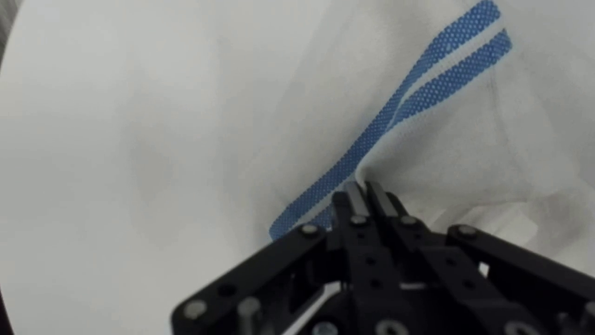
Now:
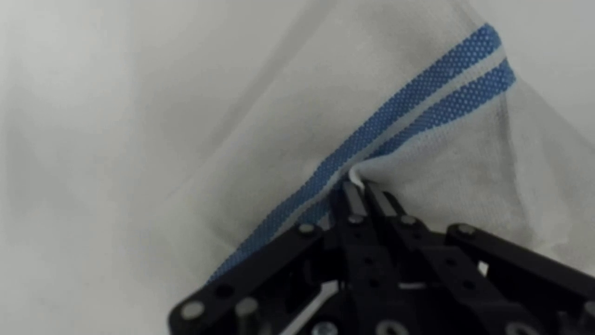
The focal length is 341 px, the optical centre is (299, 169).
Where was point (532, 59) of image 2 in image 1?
out of view
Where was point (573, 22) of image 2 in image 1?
out of view
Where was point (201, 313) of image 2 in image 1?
on the gripper
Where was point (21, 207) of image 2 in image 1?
hidden
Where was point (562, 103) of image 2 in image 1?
out of view
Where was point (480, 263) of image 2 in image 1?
on the gripper
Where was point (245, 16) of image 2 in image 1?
out of view
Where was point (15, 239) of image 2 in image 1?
hidden
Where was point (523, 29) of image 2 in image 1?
out of view
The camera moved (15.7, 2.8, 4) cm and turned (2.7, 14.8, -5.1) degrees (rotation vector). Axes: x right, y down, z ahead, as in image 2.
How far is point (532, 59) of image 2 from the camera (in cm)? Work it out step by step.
Match in image 1: out of view, so can't triangulate
Estimated depth ~ 15.7 cm
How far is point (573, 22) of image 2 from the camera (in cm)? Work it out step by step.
Match in image 1: out of view, so can't triangulate
Estimated depth ~ 15.3 cm
